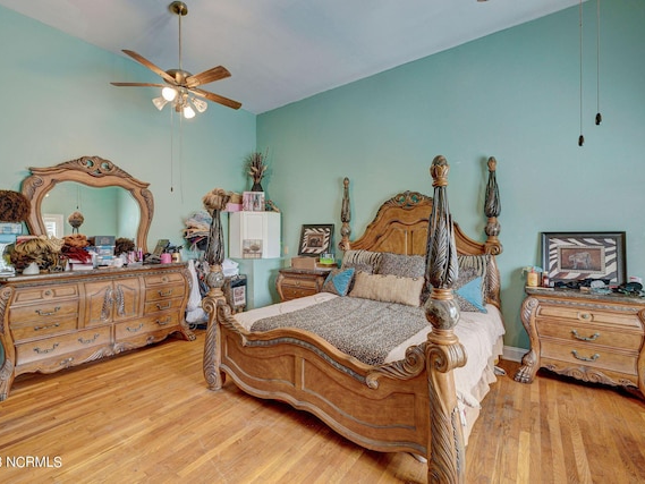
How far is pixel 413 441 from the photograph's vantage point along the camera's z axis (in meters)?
1.56

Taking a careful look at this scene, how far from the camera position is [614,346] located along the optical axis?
7.66ft

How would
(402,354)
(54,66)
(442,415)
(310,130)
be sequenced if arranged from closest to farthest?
(442,415)
(402,354)
(54,66)
(310,130)

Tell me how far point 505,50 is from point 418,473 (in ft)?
12.3

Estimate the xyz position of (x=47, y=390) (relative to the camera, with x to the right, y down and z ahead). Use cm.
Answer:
(-228, 123, 255)

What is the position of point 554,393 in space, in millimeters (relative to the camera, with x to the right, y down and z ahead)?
(1843, 1205, 2433)

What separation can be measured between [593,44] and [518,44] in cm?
59

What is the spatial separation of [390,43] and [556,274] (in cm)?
286

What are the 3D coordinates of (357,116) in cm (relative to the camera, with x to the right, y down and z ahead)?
(47, -169, 412)

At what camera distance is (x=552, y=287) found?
8.94 feet

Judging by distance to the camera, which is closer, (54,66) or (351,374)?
(351,374)

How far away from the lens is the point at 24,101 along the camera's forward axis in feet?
9.59

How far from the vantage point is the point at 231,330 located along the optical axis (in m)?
2.42

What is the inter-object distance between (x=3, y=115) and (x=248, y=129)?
295 cm

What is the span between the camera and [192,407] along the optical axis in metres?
2.28

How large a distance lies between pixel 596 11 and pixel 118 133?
493cm

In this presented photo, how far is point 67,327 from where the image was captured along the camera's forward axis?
9.11ft

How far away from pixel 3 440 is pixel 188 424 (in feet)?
3.58

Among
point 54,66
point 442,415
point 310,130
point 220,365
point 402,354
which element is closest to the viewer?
point 442,415

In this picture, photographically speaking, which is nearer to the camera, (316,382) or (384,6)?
(316,382)

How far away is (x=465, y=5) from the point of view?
2709 millimetres

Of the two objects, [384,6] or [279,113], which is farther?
[279,113]

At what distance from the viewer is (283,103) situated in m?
4.83
